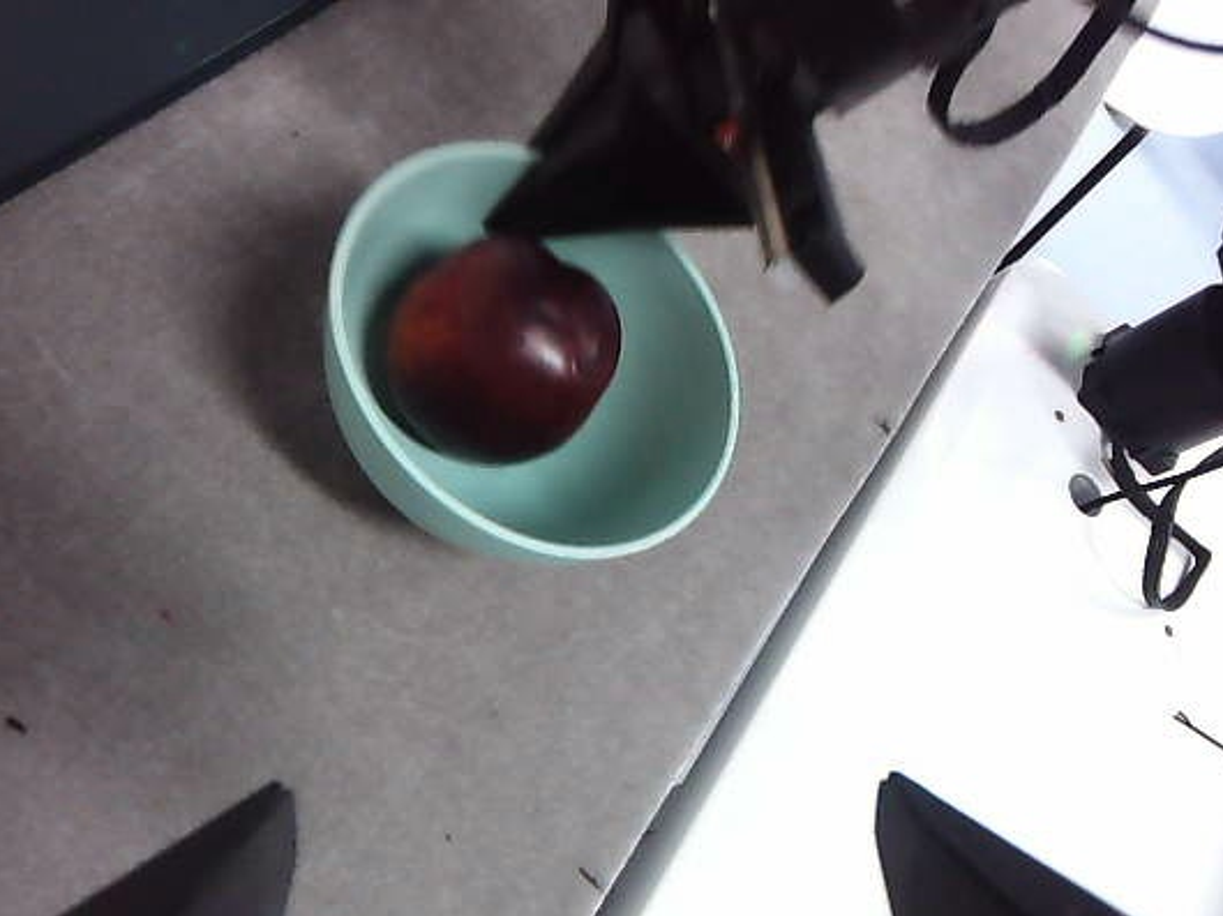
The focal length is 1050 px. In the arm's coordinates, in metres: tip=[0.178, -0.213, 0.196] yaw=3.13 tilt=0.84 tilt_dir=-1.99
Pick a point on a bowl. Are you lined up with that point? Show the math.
Bowl: pixel (661, 416)
Where the gripper would land if it went straight down: (323, 910)
Offset right in the picture ≈ 0.082 m
Offset up in the picture ≈ 0.145 m
Picture right, in the arm's axes = (cos(yaw), sin(yaw)) = (cos(3.13), sin(3.13)) = (-1.000, 0.012)
Picture up, in the arm's axes = (-sin(yaw), cos(yaw)) = (-0.012, -1.000)
Move = offset right * picture right + offset up * picture up = 0.082 * (-1.000, 0.012) + 0.145 * (-0.012, -1.000) = (-0.084, -0.144) m
Goal = tip + move = (0.178, -0.213) + (-0.084, -0.144) = (0.094, -0.357) m
Length of the move = sqrt((-0.084)^2 + (-0.144)^2) = 0.167 m
Lined up (within 0.02 m)? 0.167 >= 0.02, so no
